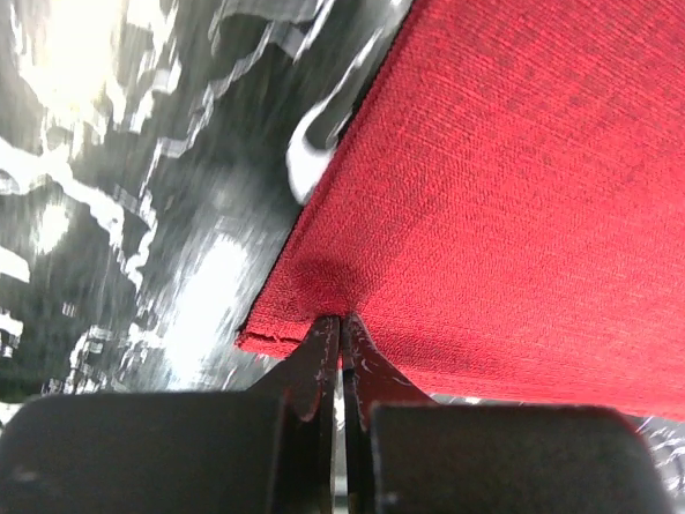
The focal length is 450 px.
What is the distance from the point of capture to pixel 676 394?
229 mm

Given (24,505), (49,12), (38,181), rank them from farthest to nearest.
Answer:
(38,181), (49,12), (24,505)

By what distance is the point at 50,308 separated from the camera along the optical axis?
13.5 cm

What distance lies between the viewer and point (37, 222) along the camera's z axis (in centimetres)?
11.4

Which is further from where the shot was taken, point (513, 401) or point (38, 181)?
point (513, 401)

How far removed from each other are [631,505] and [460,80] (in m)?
0.09

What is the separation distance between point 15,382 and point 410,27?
169 mm

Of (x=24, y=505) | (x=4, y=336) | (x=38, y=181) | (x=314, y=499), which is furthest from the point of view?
(x=4, y=336)

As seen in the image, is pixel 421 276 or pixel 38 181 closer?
pixel 38 181

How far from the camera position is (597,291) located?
0.521ft

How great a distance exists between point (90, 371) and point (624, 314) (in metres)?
0.20

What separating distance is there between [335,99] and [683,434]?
0.33 meters

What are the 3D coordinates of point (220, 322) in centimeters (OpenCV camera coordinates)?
(-4.1, 2.2, 15.0)

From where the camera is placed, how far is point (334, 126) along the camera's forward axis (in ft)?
0.35

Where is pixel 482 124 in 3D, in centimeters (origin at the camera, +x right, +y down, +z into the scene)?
(3.4, -3.3, 11.0)

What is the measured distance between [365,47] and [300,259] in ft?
0.20

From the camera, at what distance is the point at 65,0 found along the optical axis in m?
0.08

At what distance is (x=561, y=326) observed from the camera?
171 millimetres

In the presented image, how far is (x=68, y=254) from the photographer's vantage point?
0.12 metres

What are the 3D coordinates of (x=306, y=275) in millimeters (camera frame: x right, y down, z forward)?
(-11, 6, 138)

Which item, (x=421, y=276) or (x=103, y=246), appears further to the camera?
(x=421, y=276)

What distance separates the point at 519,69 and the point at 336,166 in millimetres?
48

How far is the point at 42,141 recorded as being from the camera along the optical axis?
10.1 centimetres
